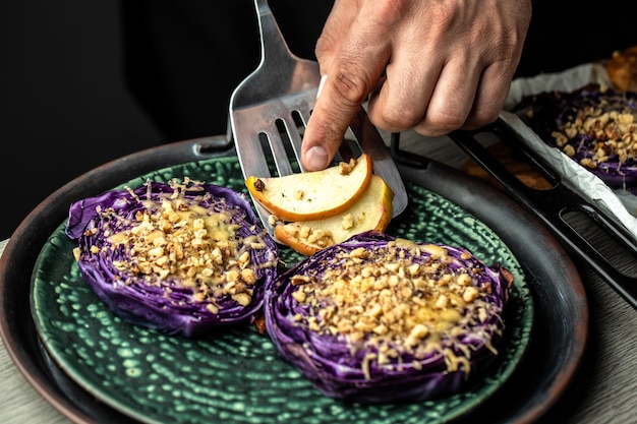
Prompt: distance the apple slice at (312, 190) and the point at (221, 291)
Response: 0.097 meters

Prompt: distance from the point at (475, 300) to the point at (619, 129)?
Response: 0.219 meters

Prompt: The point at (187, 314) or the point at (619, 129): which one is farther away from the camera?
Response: the point at (619, 129)

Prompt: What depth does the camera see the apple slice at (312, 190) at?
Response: 0.661 meters

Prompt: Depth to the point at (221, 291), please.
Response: 0.596 meters

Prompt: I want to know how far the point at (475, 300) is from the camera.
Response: 0.581 meters

